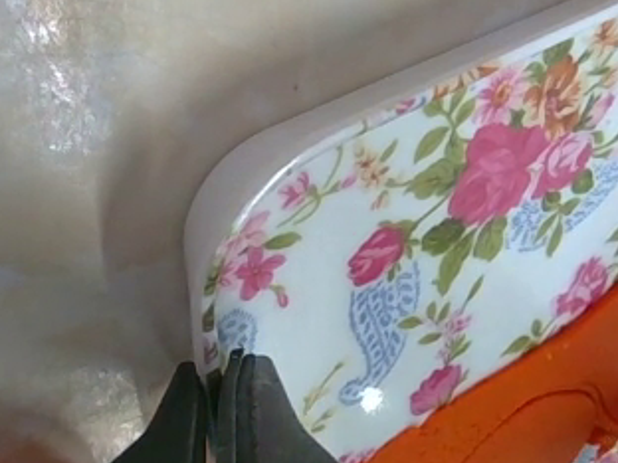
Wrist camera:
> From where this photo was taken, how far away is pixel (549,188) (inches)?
It's about 7.6 in away.
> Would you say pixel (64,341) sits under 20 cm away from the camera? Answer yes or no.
Yes.
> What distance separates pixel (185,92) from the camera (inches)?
Roughly 4.8 in from the viewpoint.
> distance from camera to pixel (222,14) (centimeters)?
The camera is 12.0 cm from pixel (222,14).
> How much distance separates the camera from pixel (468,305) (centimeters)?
19.7 cm or so.
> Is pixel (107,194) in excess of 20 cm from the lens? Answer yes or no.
No.
